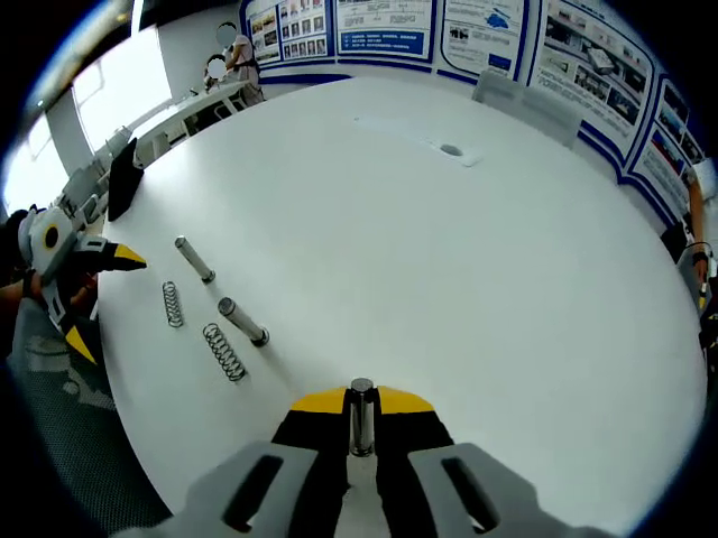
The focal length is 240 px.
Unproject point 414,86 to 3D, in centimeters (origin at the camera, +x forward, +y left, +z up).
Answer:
(69.0, -19.9, 74.6)

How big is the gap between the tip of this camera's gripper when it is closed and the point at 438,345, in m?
0.070

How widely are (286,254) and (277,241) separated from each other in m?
0.023

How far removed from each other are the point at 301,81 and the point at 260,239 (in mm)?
3461

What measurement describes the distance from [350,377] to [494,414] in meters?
0.115

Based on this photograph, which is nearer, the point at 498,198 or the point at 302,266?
the point at 302,266

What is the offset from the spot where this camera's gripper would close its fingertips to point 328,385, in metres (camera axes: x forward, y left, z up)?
(0.029, 0.029, -0.015)

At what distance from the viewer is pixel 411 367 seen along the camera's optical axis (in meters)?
0.161

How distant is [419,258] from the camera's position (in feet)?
0.708

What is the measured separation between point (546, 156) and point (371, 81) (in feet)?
2.424

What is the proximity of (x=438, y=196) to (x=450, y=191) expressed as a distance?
0.025 metres

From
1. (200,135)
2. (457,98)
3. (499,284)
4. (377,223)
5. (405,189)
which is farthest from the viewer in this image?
(457,98)

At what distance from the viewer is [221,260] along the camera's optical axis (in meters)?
0.216

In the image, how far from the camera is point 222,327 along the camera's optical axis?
0.176m

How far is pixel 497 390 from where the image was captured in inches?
5.79

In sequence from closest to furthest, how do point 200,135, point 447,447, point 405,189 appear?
1. point 447,447
2. point 405,189
3. point 200,135

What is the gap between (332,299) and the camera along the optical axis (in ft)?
0.630

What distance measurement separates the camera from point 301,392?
0.151 metres

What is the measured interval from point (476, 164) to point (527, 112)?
61.8cm

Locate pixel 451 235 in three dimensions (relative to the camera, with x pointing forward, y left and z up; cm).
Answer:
(23.3, -9.2, 4.3)

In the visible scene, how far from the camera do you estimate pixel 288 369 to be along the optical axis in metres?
0.160

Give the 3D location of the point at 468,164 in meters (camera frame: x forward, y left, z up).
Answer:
(0.323, -0.168, 0.181)

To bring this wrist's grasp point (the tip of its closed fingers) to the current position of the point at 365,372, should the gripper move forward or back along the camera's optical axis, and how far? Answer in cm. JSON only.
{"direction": "forward", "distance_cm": 3.4}

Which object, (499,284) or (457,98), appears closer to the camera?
(499,284)

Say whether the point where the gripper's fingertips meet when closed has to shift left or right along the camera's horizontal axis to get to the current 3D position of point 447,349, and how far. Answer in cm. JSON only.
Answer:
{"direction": "right", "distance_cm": 6.0}

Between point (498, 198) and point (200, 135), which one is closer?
point (498, 198)

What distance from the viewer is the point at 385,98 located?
542 mm
